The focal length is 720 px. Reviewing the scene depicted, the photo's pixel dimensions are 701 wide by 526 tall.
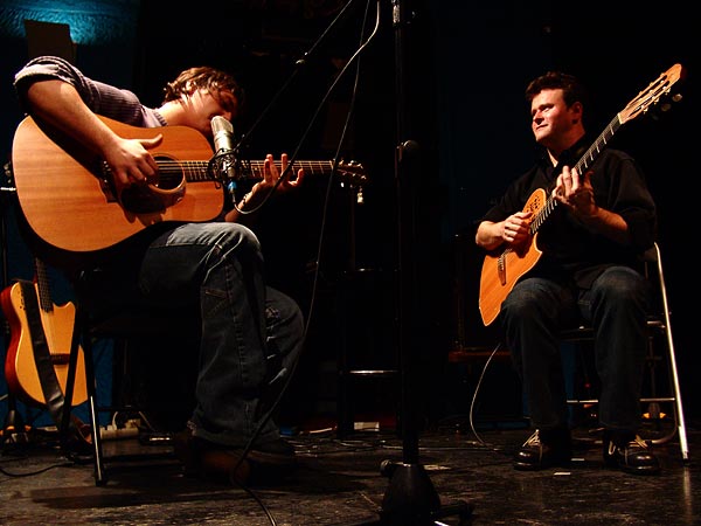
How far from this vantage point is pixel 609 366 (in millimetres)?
2162

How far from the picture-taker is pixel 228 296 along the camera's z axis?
1.89 metres

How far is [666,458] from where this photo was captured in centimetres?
232

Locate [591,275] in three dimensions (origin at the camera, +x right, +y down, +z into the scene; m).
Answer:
(0.80, 0.04, 2.38)

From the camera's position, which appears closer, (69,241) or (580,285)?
(69,241)

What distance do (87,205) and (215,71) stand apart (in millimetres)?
691

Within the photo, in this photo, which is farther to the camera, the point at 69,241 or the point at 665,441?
the point at 665,441

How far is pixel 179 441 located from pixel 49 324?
1721 millimetres

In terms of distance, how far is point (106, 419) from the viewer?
13.4ft

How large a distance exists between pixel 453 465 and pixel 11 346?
2.16m

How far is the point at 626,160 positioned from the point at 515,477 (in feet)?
3.89

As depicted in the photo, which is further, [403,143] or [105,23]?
[105,23]

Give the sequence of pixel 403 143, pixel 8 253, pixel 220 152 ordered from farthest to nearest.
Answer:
pixel 8 253, pixel 220 152, pixel 403 143

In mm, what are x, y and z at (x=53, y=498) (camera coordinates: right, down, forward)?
(-739, 585, 1791)

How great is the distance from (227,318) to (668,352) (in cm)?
153

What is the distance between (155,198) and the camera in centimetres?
201

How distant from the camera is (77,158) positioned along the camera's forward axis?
6.37ft

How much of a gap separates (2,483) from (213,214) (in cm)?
100

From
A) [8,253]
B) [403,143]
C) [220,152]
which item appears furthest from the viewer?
[8,253]

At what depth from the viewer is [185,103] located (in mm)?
2326

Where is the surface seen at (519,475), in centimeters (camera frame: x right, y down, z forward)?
(48, 60, 205)

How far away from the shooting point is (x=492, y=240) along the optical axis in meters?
2.69

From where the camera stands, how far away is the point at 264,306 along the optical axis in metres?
1.97
